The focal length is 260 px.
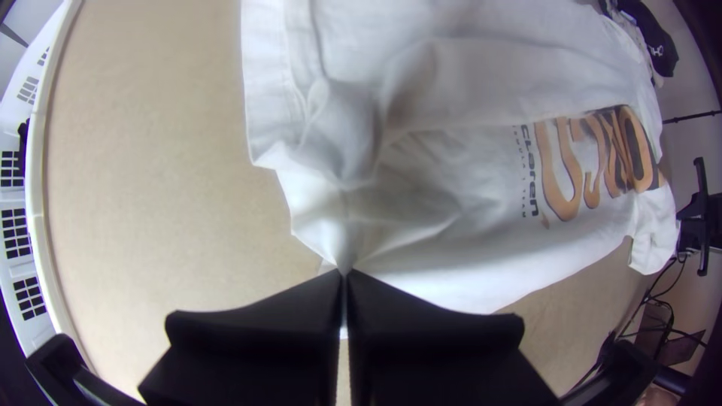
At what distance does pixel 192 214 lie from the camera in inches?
5.31

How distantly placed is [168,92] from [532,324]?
1.080 ft

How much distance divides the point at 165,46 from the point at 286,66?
0.347ft

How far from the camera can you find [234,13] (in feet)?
0.443

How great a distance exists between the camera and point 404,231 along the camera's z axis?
136 mm

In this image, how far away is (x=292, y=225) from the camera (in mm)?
139

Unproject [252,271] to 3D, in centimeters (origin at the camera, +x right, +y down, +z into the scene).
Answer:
(-5.2, 3.6, 13.9)

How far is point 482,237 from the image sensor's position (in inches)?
5.64

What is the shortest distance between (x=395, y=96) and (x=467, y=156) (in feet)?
0.183

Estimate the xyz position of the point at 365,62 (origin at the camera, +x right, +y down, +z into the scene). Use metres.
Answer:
(0.013, -0.086, 0.135)

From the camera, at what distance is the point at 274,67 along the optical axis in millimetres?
135

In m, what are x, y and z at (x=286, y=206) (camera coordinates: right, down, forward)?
(-0.031, -0.001, 0.140)

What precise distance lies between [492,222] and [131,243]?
0.237 metres

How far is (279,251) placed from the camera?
14.0cm

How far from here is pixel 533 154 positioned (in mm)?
145

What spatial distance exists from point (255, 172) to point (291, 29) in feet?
0.307

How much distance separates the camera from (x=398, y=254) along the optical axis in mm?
137

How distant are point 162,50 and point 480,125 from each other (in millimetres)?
229
